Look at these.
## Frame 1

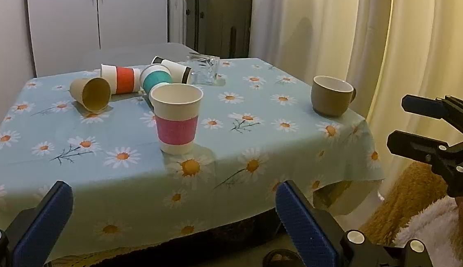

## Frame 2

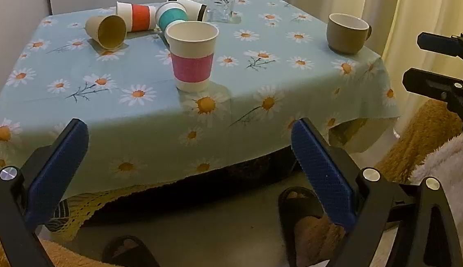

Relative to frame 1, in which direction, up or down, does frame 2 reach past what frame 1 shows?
down
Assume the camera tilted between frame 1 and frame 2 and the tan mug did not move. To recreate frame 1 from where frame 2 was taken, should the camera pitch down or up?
up
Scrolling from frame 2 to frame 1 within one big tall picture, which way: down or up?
up
